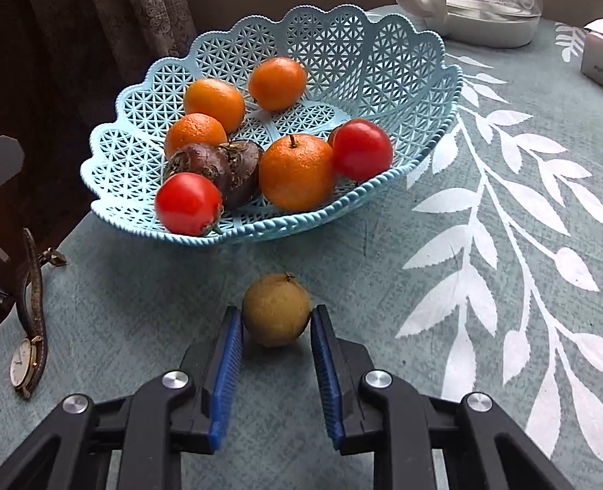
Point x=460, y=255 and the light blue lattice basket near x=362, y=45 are 0.160 m apart.
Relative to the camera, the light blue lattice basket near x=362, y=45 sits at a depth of 0.205 m.
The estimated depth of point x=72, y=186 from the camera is 1.431 m.
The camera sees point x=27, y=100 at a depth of 1.042 m.
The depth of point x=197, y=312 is 0.149 m.
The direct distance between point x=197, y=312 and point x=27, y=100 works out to 1.641 m.
